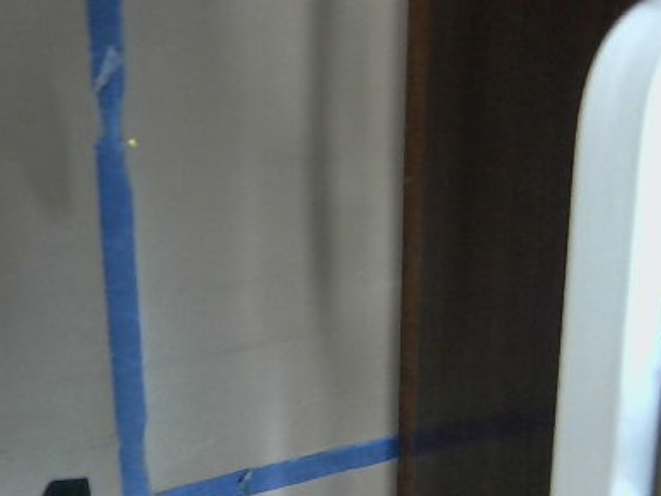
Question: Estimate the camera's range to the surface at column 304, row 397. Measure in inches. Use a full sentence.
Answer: The surface at column 304, row 397 sits 11.1 inches from the camera.

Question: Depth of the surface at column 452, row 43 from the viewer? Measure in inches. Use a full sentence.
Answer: The surface at column 452, row 43 lies at roughly 10.1 inches from the camera.

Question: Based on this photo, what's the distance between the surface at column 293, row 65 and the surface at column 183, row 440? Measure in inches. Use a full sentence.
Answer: The direct distance between the surface at column 293, row 65 and the surface at column 183, row 440 works out to 5.1 inches.

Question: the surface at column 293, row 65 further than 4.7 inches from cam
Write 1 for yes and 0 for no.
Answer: 1

